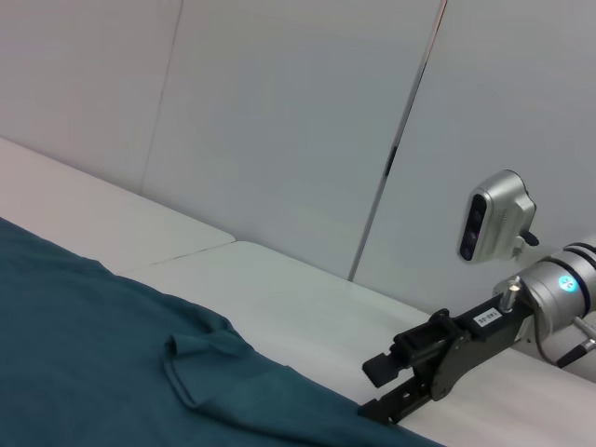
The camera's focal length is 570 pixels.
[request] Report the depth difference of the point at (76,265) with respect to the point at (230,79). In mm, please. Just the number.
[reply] -280
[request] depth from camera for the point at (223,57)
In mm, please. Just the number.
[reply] 855
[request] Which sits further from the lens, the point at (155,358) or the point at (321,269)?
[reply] point at (321,269)
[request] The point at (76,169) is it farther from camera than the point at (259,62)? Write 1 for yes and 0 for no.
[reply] 1
